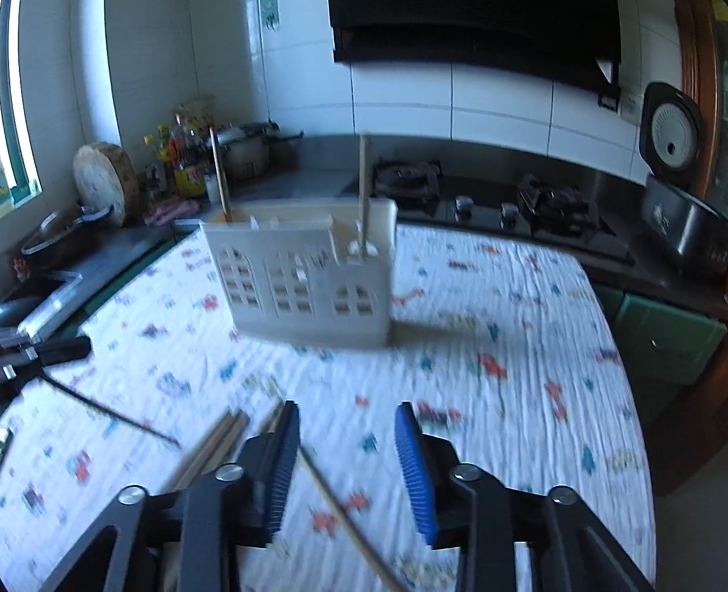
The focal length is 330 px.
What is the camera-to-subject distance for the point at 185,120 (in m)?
0.825

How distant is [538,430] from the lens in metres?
0.260

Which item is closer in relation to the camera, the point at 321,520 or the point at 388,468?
the point at 321,520

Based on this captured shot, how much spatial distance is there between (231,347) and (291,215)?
0.543ft

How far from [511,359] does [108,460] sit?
17.31 inches

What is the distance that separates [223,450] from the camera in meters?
0.250

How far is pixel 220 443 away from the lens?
25.6 centimetres

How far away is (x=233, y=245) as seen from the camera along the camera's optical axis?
307 mm

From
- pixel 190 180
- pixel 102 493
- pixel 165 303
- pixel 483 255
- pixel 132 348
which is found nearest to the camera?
pixel 102 493

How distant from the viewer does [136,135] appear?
0.844m

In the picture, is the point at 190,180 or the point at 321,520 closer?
the point at 321,520

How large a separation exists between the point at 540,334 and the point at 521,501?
0.352 metres

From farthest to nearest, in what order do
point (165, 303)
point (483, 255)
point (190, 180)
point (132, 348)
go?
point (190, 180) → point (483, 255) → point (165, 303) → point (132, 348)

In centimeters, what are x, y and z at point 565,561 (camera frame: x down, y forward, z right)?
(5.0, 4.1, 4.2)

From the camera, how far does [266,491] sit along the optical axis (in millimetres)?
66

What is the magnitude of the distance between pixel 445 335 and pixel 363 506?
0.701 feet

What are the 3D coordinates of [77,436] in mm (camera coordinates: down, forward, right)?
(149, 243, -321)

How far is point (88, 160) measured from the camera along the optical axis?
0.685 m

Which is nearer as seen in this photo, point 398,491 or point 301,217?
point 398,491

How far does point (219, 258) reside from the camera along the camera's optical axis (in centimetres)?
32.4

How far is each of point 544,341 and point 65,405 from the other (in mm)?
607

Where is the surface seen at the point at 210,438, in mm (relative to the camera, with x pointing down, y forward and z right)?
(127, 259, -139)

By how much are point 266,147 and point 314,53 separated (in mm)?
387
